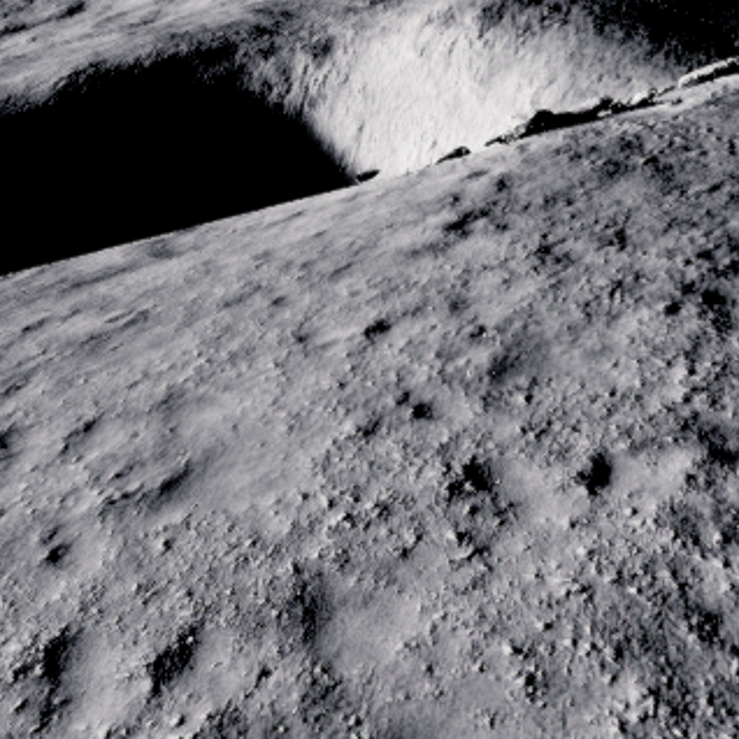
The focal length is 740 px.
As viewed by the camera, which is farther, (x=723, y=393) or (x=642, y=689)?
(x=723, y=393)

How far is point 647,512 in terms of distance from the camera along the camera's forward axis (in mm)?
6502

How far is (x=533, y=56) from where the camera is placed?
78.4 m

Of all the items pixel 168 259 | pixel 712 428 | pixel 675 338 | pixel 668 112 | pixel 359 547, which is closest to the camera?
pixel 359 547

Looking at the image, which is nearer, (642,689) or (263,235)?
(642,689)

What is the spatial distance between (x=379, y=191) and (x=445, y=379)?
9.33 meters

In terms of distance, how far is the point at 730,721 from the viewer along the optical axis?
184 inches

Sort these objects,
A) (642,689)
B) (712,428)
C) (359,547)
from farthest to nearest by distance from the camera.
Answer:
(712,428) > (359,547) > (642,689)

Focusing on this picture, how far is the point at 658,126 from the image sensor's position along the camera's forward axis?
17.3 meters

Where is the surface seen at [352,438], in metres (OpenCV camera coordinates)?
(-0.22, 0.77, 7.99)

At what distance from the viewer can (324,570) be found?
6.19 meters

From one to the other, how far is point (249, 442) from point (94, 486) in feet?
5.78

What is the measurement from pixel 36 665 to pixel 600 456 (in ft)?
17.7

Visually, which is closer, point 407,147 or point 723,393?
point 723,393

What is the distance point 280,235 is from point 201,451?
741cm

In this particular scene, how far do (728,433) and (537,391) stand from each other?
1869mm

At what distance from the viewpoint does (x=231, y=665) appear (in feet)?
17.5

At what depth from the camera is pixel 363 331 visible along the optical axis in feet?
33.8

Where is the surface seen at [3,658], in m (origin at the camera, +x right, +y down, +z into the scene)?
(-3.04, 2.39, 5.56)

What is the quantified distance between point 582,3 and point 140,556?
87.8m

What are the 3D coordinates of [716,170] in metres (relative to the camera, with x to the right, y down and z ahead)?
(5.81, -3.23, 14.23)

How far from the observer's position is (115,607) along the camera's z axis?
19.7 feet

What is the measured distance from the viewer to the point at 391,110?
83.3 m
